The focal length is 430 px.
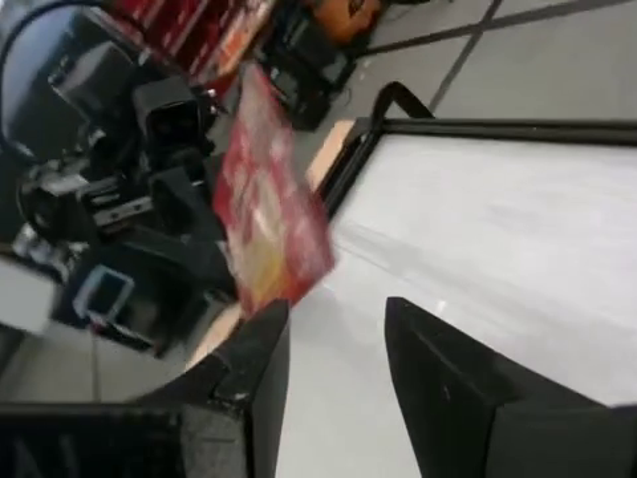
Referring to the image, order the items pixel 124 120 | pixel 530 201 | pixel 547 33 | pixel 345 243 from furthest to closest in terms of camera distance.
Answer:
pixel 547 33, pixel 345 243, pixel 530 201, pixel 124 120

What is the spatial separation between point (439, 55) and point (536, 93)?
784 millimetres

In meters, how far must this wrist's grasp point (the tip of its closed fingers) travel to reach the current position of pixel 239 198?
0.176

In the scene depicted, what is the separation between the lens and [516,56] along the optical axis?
190.1 cm

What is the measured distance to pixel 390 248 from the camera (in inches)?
24.35

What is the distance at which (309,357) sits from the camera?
630mm

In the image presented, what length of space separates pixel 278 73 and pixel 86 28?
2.213 m

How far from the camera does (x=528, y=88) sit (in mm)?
1757

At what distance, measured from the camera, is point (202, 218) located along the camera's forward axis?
33.1cm

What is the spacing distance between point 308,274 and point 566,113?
1.679 metres

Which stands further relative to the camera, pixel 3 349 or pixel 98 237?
pixel 3 349

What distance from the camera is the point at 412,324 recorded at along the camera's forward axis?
0.088m

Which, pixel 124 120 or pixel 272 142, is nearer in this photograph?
pixel 272 142

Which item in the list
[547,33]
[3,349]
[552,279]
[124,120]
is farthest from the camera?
[3,349]

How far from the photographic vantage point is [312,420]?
565 mm

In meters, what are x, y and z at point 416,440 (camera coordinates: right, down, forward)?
(0.020, 0.041, 0.088)

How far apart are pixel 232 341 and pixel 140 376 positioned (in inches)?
129.84

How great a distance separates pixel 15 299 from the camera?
13.431 feet

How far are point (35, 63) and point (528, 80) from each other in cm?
400.9

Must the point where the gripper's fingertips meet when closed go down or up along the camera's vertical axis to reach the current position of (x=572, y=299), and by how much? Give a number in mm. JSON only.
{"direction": "down", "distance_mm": 37}

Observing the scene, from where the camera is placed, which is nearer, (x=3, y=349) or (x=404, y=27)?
(x=404, y=27)

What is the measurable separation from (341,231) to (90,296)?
2.208 meters

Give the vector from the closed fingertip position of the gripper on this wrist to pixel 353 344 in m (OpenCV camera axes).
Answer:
(0.042, 0.122, 0.469)

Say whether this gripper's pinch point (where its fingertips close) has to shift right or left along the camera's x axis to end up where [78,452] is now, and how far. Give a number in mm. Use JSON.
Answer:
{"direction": "left", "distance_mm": 24}

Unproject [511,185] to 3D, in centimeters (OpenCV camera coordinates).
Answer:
(22.7, -6.3, 52.0)

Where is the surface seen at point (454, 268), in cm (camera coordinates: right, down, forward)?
(16.1, 3.6, 52.2)

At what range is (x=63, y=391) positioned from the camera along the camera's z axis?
12.327 ft
